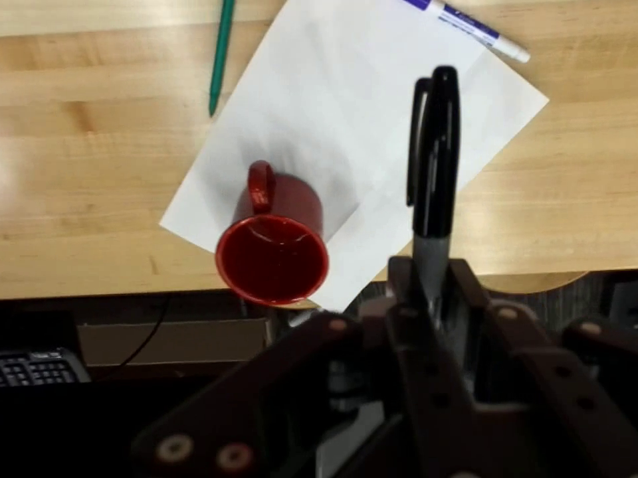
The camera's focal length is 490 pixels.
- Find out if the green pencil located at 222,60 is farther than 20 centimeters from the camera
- yes
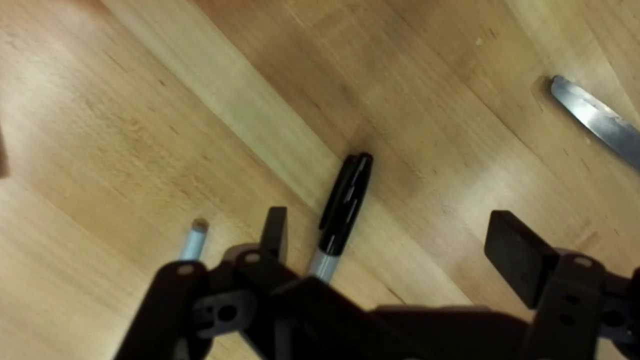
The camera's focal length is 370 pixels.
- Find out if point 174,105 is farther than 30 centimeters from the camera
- no
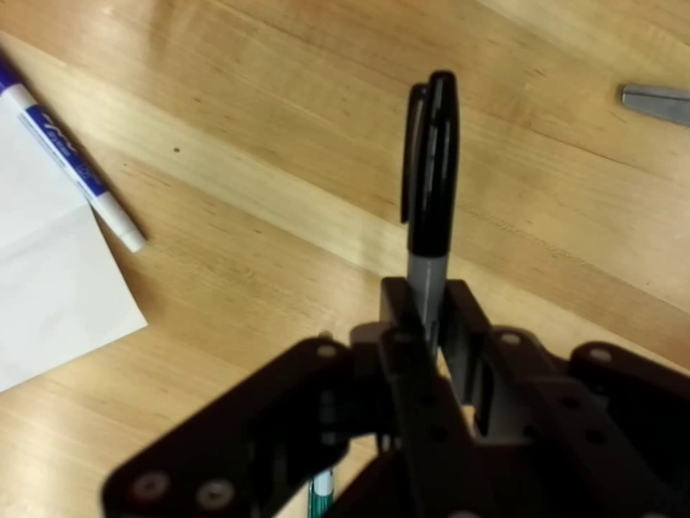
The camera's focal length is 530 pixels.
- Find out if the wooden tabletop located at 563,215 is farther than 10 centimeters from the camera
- yes
